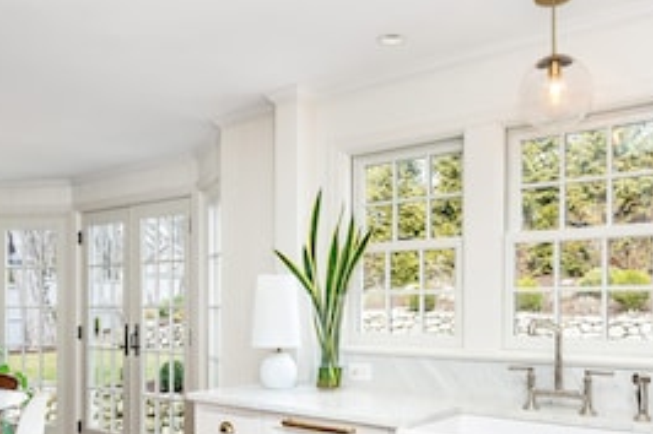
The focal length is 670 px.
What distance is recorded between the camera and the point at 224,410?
2863 millimetres

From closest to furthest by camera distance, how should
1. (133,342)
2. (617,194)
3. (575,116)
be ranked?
1. (575,116)
2. (617,194)
3. (133,342)

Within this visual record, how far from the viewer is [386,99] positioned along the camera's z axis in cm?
330

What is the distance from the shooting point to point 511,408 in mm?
2593

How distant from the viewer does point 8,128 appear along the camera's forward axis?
14.2 ft

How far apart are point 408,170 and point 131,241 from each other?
2.92m

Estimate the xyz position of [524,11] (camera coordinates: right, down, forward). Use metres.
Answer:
(0.75, -0.76, 2.64)

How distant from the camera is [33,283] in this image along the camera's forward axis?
6.00 metres

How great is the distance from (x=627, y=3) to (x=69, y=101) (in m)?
2.79

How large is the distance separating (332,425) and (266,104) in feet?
6.26

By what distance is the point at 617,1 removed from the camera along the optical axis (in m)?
2.56

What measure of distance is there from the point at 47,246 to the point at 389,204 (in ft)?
12.7

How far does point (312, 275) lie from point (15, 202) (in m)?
3.92

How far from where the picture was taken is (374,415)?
2396 millimetres

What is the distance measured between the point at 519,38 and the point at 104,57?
5.94 feet

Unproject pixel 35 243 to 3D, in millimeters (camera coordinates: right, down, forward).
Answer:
(-2589, 272, 6059)

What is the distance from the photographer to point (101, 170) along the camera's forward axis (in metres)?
5.57

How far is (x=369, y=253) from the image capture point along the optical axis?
11.0 feet

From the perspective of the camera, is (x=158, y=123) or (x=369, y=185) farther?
(x=158, y=123)

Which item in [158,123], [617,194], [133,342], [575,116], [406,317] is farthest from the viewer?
[133,342]

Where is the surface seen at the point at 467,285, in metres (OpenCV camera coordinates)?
(0.63, 0.31, 2.94)

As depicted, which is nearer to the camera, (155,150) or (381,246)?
(381,246)

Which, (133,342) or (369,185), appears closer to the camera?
(369,185)
